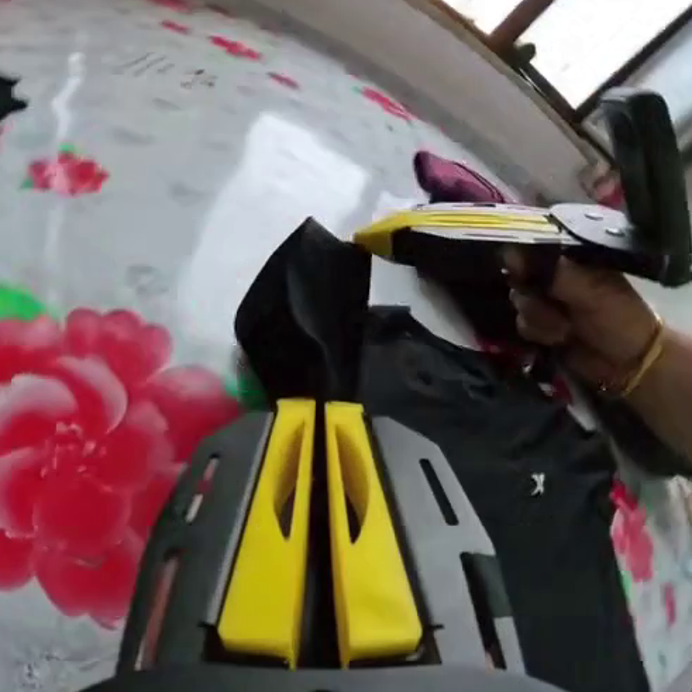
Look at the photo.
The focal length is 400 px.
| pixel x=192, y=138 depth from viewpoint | 54 cm |
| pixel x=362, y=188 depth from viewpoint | 74 cm |
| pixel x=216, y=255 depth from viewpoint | 42 cm |
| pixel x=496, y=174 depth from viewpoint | 189 cm |
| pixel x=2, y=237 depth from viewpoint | 28 cm |
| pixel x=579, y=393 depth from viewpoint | 80 cm |
